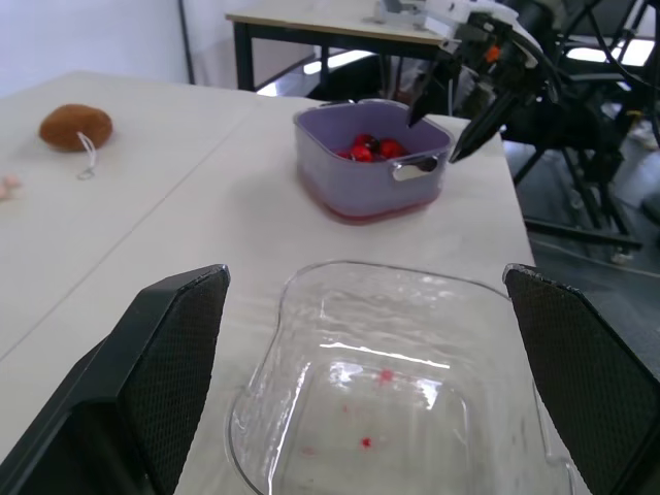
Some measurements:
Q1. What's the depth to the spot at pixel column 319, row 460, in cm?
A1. It's roughly 23.7 cm from the lens.

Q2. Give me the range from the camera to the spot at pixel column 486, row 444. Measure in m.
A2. 0.253 m, roughly.

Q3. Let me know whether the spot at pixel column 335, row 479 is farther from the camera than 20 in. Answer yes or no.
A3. No.

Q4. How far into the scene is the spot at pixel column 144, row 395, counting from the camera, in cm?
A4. Approximately 6.0 cm.

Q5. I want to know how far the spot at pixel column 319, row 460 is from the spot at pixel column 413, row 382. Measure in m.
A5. Looks like 0.086 m.

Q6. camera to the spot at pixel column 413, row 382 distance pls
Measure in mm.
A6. About 284 mm.

